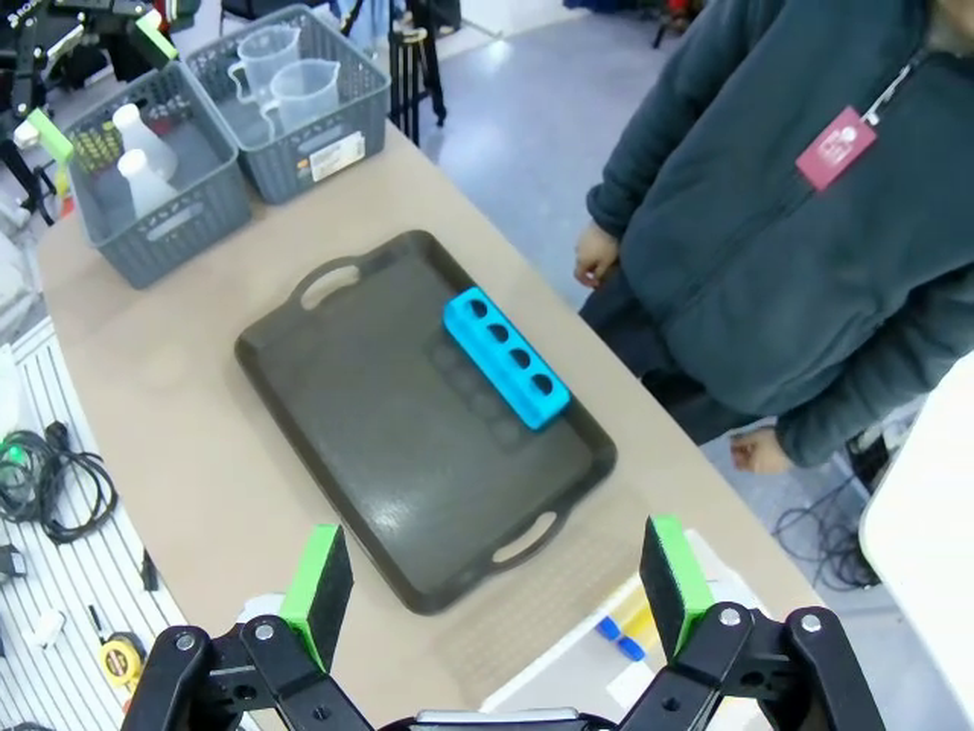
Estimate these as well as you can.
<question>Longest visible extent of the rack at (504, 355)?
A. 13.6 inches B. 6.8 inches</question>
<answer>B.</answer>
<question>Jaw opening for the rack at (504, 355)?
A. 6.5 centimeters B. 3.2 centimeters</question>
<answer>A.</answer>
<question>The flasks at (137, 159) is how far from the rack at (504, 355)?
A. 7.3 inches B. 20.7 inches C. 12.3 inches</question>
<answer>B.</answer>
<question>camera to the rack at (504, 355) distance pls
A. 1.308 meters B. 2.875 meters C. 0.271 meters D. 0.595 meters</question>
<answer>D.</answer>
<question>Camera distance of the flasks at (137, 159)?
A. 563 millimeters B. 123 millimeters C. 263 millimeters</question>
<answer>A.</answer>
